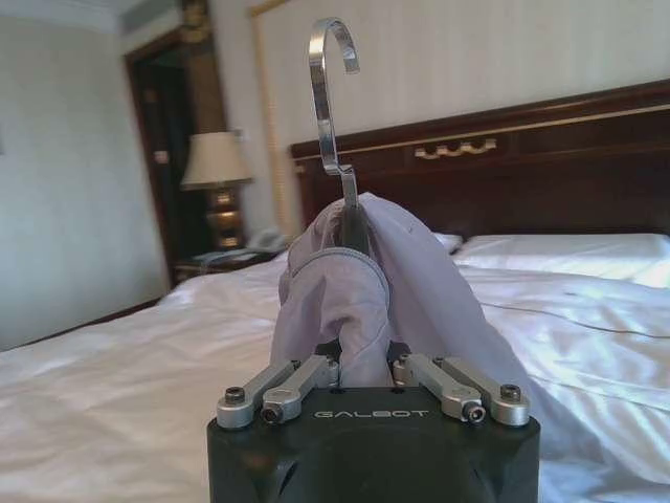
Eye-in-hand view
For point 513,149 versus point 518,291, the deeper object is point 513,149.
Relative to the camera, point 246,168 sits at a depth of 2.60 m.
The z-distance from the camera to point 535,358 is 0.81 m.
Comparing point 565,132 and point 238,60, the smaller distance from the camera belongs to point 565,132.
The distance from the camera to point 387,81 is 2.04 m.
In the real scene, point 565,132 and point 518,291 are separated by 0.89 m, point to point.
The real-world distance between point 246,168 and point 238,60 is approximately 0.68 m.
